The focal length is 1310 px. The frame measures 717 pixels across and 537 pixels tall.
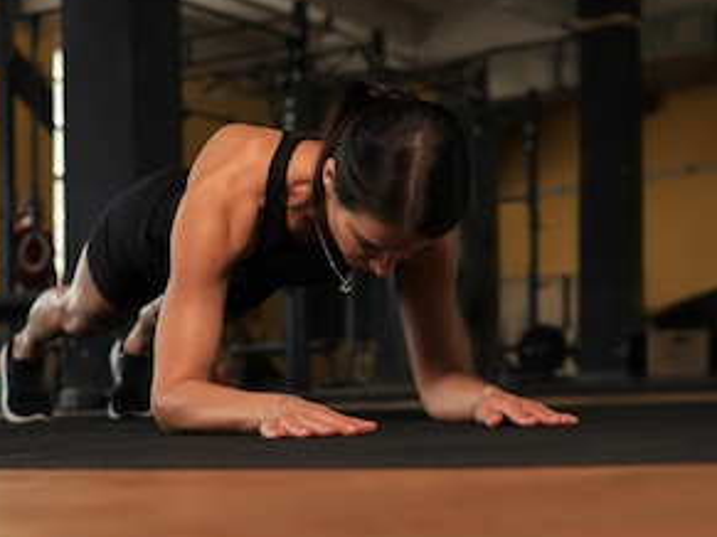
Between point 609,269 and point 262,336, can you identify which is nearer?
point 609,269

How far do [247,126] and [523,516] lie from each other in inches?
46.9

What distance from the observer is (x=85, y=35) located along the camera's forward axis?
3637mm

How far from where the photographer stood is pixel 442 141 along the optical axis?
1.52m

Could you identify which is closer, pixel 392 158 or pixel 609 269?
pixel 392 158

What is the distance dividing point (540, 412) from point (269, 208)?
44 cm

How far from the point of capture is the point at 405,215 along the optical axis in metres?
1.52

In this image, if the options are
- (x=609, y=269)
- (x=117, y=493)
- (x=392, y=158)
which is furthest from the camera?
(x=609, y=269)

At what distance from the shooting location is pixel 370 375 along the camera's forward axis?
333 inches

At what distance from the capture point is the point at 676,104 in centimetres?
985

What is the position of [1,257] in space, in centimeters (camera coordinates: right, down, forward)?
(-123, -4, 441)

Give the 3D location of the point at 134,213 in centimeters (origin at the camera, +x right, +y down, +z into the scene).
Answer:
(-36, -9, 209)

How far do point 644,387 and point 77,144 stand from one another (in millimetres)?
1813

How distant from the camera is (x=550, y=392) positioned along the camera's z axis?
379cm

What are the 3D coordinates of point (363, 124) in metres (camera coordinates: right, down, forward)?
(0.00, -0.17, 1.55)

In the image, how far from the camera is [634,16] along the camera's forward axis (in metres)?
6.45

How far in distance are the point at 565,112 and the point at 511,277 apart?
1.33 metres

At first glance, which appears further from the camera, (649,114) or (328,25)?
(649,114)

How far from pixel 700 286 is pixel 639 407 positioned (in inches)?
294

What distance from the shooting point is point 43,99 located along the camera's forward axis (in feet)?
24.9

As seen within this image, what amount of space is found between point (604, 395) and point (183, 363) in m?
1.89

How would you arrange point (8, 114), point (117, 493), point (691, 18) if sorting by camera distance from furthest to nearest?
point (691, 18) → point (8, 114) → point (117, 493)

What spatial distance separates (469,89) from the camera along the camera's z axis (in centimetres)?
860
